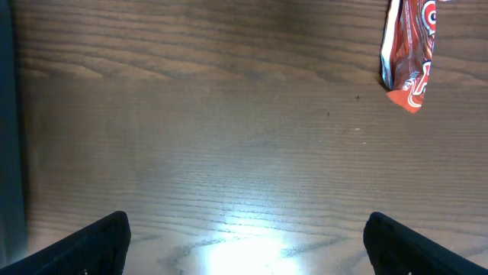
- the orange-red chocolate snack wrapper @ x=407, y=48 along-axis offset from the gripper tips: 21.8 centimetres
- the orange-red chocolate snack wrapper @ x=407, y=48 above/below tool axis (wrist cam): up: 4.2 centimetres
- left or right from the jaws to the orange-red chocolate snack wrapper @ x=407, y=48: right
